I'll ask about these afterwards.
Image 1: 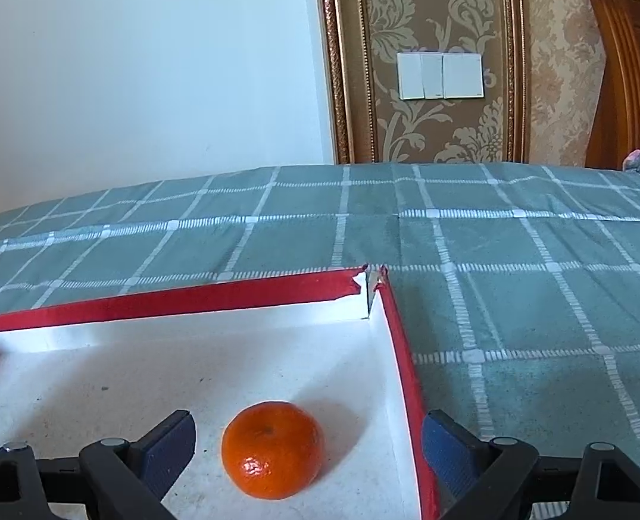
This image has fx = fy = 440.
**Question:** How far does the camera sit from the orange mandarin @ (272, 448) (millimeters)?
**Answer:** 167 millimeters

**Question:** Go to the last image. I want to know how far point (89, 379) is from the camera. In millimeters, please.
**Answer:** 251 millimeters

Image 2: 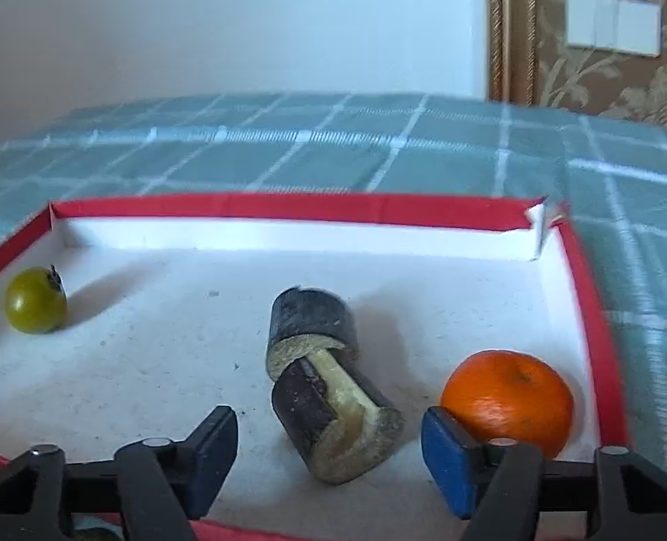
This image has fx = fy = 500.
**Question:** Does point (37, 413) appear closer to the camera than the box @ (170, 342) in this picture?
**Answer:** Yes

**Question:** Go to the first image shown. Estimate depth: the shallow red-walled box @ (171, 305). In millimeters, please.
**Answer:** 278 millimeters

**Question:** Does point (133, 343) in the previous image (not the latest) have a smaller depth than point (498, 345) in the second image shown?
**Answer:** No

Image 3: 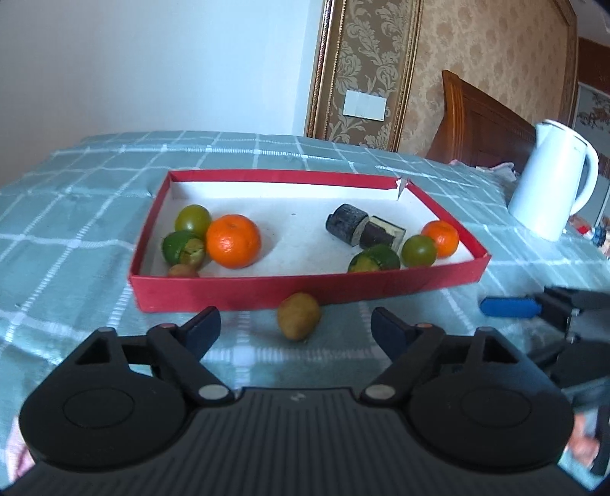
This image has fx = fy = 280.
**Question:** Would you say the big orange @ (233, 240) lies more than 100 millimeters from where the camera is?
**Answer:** Yes

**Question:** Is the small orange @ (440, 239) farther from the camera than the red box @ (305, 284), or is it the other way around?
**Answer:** The small orange

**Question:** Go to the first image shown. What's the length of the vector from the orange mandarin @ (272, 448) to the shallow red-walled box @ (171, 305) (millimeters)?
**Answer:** 143 millimeters

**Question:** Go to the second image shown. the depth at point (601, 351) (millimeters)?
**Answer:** 165 millimeters

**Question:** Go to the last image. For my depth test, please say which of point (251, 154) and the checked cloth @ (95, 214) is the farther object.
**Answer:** Point (251, 154)

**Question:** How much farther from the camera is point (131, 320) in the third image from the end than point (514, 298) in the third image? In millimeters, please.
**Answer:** 88 millimeters

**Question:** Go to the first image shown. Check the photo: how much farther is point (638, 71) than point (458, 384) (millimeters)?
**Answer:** 512 millimeters

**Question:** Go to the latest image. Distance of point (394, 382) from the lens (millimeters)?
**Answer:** 64 millimeters

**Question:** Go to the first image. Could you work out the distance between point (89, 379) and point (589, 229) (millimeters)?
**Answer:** 447 millimeters

